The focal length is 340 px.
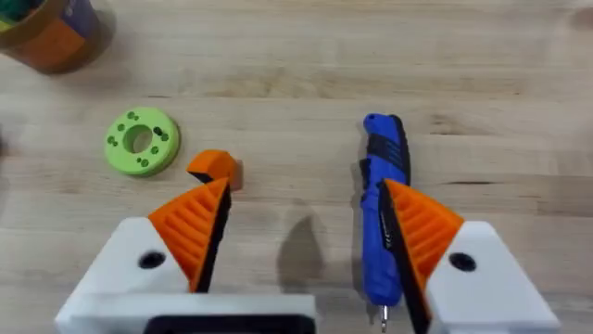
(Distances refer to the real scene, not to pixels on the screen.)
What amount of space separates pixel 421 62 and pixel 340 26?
113mm

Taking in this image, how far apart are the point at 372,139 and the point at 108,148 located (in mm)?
306

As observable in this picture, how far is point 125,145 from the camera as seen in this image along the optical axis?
404 millimetres

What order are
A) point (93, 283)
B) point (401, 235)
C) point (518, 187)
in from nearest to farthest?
point (93, 283) → point (401, 235) → point (518, 187)

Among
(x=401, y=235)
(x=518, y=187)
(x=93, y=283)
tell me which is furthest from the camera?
(x=518, y=187)

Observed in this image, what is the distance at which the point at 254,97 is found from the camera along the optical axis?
1.391 feet

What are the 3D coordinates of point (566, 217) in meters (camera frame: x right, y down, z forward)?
(0.287, 0.060, 0.365)

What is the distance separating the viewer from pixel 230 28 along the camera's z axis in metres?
0.45

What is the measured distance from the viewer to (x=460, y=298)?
0.08m

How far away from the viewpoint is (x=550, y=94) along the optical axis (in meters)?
0.40

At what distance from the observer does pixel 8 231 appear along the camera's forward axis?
406 millimetres

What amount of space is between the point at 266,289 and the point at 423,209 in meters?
0.28

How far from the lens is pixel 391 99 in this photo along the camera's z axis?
412 millimetres

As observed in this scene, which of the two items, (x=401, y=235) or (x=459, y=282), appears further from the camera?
(x=401, y=235)

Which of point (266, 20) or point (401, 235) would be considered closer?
point (401, 235)

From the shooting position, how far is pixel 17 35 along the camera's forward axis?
0.38 m

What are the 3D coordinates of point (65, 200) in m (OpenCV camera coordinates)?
(-0.285, 0.047, 0.410)

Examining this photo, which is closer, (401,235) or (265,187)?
(401,235)

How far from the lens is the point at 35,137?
0.43 m

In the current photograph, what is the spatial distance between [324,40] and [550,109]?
0.918 feet

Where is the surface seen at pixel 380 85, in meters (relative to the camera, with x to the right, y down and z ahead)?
(0.098, -0.094, 0.416)

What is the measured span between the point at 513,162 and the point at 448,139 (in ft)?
0.24

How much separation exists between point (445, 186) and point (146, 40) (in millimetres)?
424
